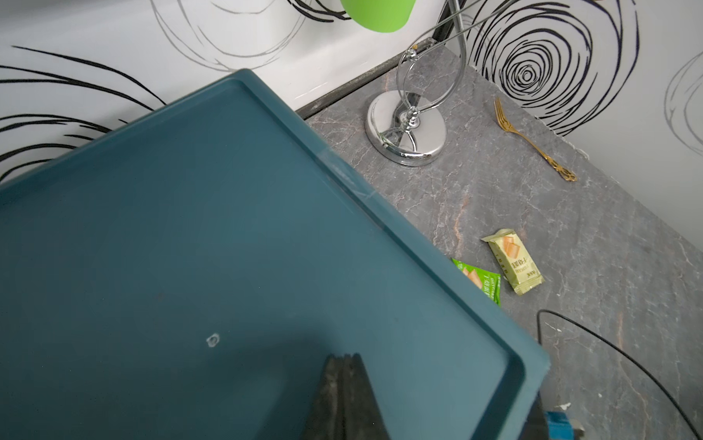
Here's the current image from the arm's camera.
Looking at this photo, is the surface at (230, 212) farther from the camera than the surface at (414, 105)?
No
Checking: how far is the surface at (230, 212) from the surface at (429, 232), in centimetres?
About 32.3 centimeters
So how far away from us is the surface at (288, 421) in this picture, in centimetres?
About 9.3 centimeters
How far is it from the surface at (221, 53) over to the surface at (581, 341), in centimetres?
About 59.3 centimeters
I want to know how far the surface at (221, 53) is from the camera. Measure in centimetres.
About 31.0 centimeters
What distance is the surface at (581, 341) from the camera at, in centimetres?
About 37.2 centimeters
